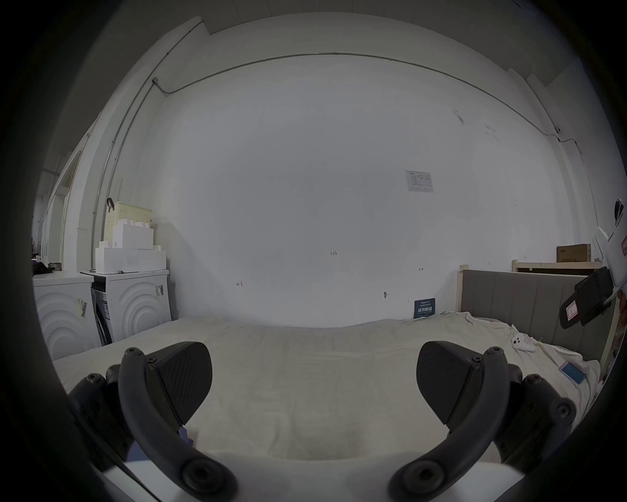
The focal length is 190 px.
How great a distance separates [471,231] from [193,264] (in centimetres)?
219.5

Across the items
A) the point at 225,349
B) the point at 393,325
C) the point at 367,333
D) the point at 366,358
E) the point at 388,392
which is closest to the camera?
the point at 388,392

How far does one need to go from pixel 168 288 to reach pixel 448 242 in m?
2.253

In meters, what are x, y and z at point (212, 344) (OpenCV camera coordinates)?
(-0.495, 0.456, 0.745)

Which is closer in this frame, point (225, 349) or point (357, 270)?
point (225, 349)

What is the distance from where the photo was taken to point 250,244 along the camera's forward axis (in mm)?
1198

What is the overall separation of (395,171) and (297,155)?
708mm

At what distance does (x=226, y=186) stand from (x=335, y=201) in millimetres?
807

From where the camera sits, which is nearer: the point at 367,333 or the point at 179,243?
the point at 367,333

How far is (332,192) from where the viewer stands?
3.884 ft

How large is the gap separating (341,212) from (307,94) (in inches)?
44.30

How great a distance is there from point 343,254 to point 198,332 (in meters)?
1.004

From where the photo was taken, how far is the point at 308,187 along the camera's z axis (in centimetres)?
119.1

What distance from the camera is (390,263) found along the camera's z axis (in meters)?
1.151

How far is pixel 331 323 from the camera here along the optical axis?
114.6 cm

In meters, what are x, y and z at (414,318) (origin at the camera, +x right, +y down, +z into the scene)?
(0.703, 0.467, 1.119)

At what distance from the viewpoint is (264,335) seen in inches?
36.85

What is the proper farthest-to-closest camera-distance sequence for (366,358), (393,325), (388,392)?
(393,325)
(366,358)
(388,392)

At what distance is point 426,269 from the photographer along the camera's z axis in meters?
1.136

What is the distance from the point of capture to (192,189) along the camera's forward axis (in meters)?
1.244

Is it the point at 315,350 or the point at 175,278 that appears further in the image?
the point at 175,278

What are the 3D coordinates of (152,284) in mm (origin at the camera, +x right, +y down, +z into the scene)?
(-1113, 230, 941)

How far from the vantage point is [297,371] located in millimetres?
588
